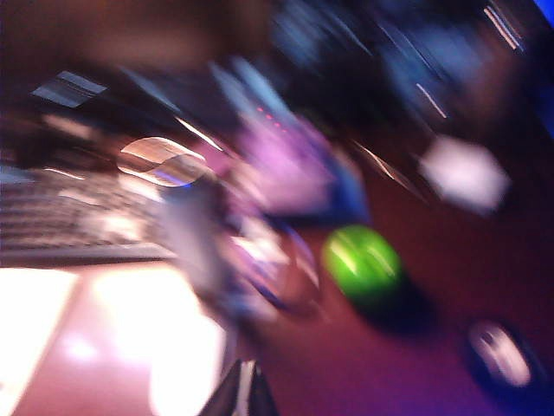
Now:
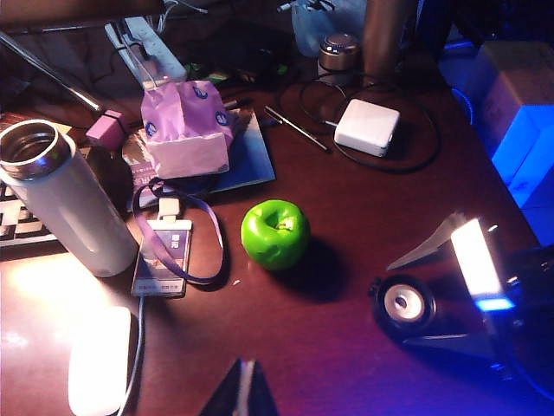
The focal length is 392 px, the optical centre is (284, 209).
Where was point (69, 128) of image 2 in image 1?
hidden
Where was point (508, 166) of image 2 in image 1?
out of view
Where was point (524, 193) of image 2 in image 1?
out of view
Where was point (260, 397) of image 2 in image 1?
on the gripper
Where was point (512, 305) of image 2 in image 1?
out of view
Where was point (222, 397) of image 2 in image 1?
on the gripper
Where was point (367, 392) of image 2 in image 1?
out of view
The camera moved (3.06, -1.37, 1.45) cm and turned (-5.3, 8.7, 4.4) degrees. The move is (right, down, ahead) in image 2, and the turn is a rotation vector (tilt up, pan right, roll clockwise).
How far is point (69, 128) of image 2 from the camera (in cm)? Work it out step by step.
In image 1: hidden, so can't triangulate
Depth by eye ≈ 61.6 cm
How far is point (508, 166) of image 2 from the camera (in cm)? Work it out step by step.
In image 1: out of view, so can't triangulate
Depth by eye ≈ 70.1 cm
